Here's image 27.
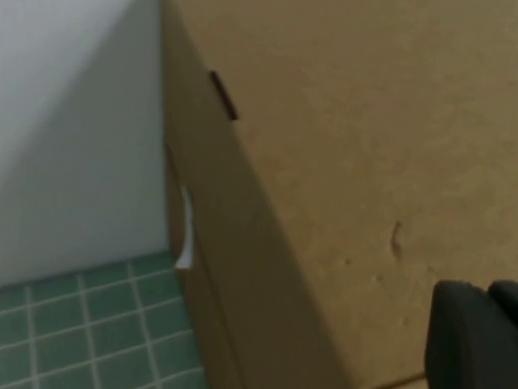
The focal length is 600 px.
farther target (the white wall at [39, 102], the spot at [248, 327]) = white wall at [39, 102]
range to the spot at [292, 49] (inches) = 15.3
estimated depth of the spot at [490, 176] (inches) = 11.5
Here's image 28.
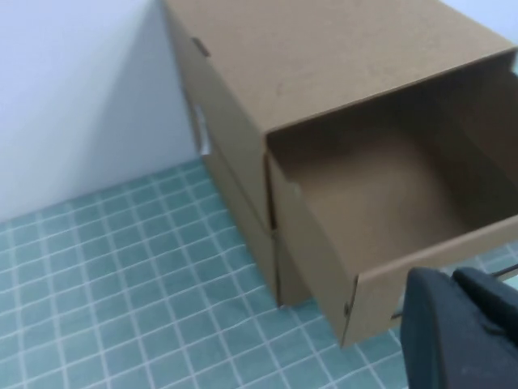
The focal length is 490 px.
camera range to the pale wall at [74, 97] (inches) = 28.2
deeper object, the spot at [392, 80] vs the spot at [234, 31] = spot at [234, 31]
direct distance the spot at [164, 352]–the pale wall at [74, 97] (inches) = 15.0
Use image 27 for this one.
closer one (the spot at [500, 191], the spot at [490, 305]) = spot at [490, 305]
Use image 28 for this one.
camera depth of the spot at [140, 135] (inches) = 31.6
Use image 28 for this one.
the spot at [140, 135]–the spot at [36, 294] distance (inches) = 11.3
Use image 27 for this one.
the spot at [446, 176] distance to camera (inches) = 11.5
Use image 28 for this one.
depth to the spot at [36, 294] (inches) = 27.9
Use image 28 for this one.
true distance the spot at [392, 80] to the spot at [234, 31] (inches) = 7.8
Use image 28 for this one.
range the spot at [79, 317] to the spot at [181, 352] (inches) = 6.3
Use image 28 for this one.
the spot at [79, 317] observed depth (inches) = 26.4
